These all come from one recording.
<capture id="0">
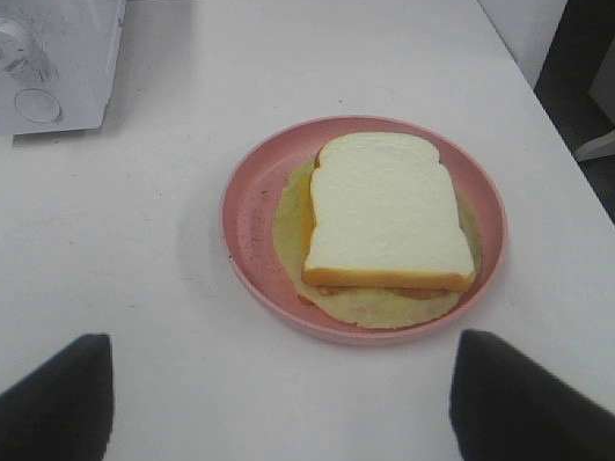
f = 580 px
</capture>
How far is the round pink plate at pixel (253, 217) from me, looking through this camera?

approximately 45.0 cm

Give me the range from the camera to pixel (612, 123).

approximately 155.3 cm

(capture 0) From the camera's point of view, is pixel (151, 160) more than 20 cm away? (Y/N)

Y

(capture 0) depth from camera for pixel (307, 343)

approximately 39.1 cm

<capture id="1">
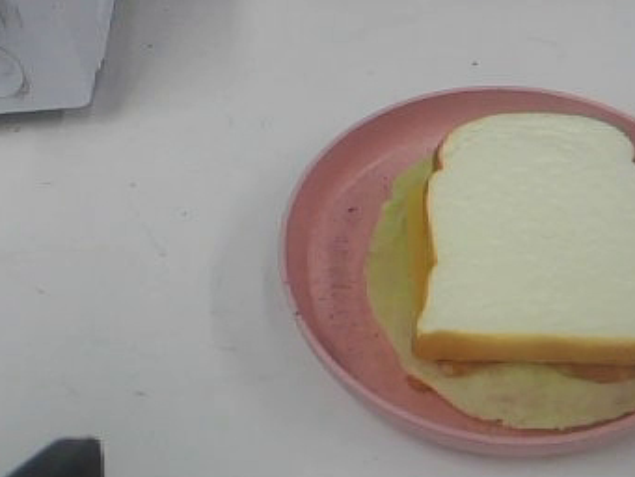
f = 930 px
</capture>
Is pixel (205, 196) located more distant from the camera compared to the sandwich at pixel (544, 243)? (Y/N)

Y

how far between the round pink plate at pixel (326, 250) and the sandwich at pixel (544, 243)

approximately 11.0 cm

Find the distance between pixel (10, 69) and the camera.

approximately 50.3 cm

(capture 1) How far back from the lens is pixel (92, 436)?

approximately 40.6 cm

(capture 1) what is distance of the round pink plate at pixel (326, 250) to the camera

approximately 44.9 cm

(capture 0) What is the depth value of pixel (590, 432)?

approximately 8.2 cm

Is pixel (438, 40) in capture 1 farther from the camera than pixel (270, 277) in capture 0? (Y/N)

Y

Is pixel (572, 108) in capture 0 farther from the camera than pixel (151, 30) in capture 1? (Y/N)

Y

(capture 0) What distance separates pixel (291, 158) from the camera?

approximately 48.0 cm

